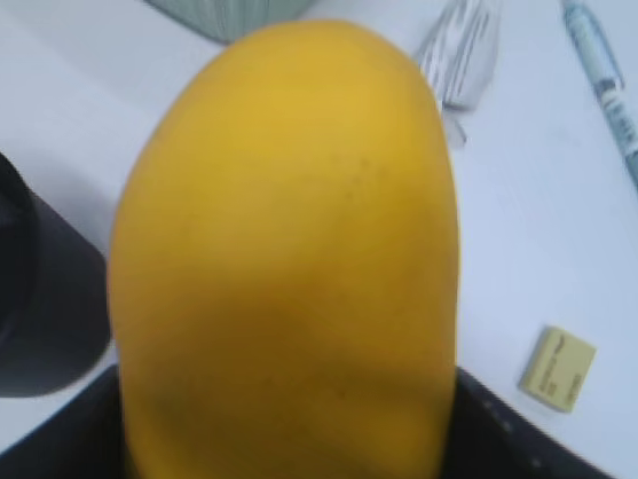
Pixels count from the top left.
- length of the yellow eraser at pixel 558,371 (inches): 1.2
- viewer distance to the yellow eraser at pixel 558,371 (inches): 9.6
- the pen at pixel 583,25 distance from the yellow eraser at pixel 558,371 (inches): 6.8
